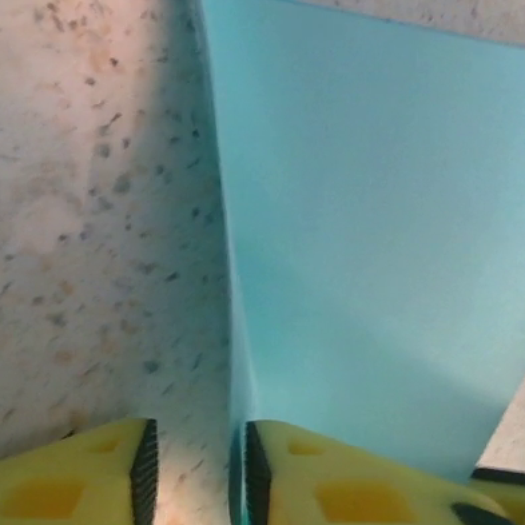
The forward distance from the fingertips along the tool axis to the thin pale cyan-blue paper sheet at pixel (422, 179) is 52 millimetres.
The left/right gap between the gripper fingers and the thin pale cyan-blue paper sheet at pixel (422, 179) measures 52 millimetres right.
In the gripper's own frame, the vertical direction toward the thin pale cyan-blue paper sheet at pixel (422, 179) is up.
